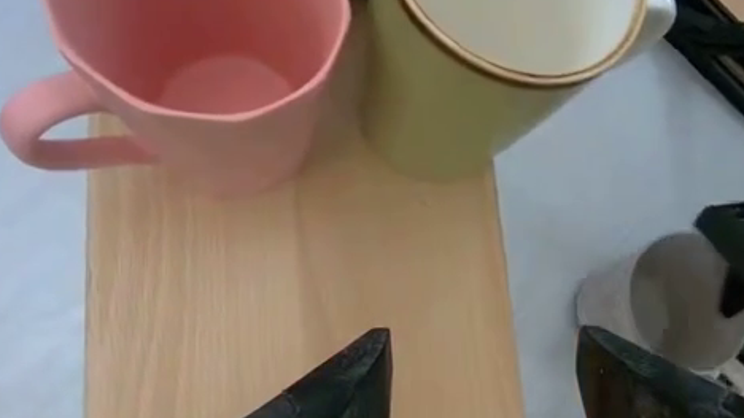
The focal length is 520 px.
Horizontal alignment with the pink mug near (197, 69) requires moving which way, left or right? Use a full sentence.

With the gripper as reference, the pink mug near (197, 69) sits to the left.

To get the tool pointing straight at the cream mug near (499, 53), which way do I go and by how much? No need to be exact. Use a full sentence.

The sideways and vertical offset from the gripper's axis to the cream mug near (499, 53) is 1cm to the right and 6cm up.

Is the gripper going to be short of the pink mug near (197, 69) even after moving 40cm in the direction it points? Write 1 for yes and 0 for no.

0

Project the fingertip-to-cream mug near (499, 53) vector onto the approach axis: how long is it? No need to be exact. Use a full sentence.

In the pointing direction, the distance still to close between the jaws and the cream mug near (499, 53) is 8cm.

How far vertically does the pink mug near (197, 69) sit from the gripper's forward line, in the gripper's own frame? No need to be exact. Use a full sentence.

In the gripper frame, the vertical correction needed to align with the pink mug near (197, 69) is 6cm up.

